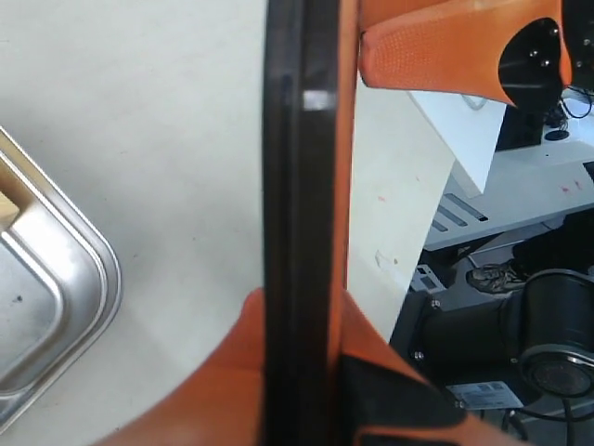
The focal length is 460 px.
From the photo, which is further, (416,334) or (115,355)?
(416,334)

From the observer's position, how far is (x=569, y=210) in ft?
5.063

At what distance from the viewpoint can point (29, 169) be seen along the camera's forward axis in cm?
24.1

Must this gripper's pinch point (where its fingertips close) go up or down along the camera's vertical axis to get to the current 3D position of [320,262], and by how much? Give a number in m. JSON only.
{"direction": "up", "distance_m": 0.022}

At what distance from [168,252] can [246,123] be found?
0.529ft

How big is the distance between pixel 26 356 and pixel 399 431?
256 millimetres

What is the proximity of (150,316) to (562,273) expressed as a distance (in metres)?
0.343

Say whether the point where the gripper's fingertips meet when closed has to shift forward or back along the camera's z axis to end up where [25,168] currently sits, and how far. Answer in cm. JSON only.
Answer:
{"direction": "forward", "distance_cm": 12.1}

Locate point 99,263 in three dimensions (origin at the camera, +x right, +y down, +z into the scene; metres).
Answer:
(-0.107, 0.033, 0.251)

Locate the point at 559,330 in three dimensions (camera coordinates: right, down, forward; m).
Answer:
(0.199, 0.097, 0.348)

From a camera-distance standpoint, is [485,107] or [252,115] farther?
[485,107]

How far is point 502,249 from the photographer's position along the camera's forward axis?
77.19 inches

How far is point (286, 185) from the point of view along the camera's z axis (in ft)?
0.225

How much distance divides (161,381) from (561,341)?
0.285 m

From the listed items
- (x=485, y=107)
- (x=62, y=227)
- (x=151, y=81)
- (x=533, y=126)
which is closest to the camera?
(x=62, y=227)

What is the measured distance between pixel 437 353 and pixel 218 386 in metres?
0.412

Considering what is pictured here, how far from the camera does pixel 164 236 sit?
0.335 meters

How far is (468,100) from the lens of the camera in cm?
85.5

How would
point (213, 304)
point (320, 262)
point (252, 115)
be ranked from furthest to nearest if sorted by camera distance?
point (252, 115)
point (213, 304)
point (320, 262)

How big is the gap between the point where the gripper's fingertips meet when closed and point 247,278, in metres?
0.255

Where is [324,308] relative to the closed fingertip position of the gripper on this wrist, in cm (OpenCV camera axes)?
(0.3, -1.5, -4.6)

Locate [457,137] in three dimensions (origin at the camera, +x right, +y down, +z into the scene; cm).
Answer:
(26.8, -10.8, 76.3)

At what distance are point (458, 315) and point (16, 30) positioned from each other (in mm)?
439

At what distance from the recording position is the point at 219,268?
1.164 feet

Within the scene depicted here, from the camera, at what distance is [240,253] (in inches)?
14.76

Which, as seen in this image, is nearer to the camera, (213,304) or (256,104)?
(213,304)

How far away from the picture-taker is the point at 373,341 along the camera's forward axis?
89 millimetres
